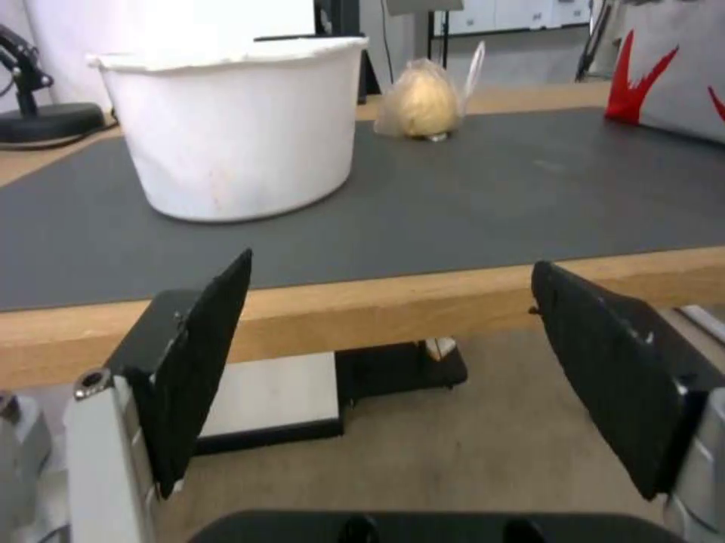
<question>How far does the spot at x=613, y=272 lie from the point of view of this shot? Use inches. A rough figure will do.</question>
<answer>Looks like 9 in.</answer>
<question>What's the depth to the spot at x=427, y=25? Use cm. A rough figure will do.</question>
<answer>The depth is 266 cm.</answer>
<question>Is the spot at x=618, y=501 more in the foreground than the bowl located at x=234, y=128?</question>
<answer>Nope.</answer>
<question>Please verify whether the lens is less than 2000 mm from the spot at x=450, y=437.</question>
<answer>Yep.</answer>
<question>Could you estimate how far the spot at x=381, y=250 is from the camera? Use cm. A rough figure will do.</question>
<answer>26 cm, roughly.</answer>
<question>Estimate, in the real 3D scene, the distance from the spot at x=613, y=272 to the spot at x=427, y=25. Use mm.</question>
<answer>About 2797 mm apart.</answer>
